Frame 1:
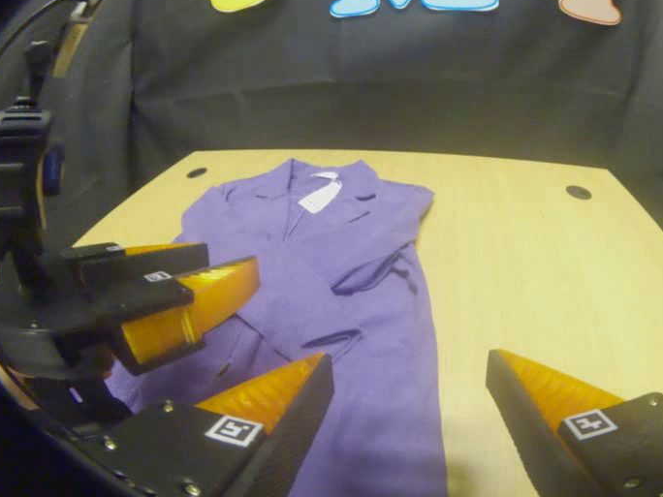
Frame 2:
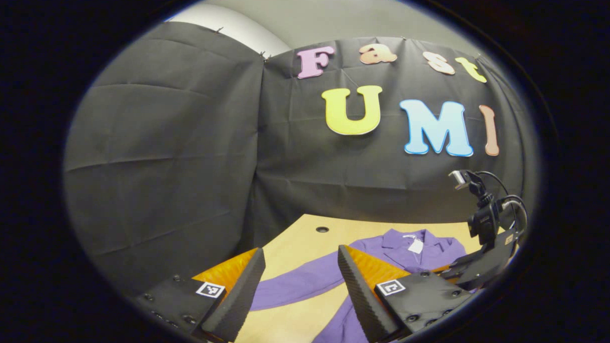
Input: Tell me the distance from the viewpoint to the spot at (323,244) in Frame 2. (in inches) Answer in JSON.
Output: {"value_in": 21.0}
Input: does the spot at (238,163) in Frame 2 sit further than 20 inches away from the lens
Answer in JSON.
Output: {"value": true}
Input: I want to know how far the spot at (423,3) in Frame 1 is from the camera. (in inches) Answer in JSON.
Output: {"value_in": 15.1}
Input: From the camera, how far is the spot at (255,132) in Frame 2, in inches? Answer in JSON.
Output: {"value_in": 46.4}
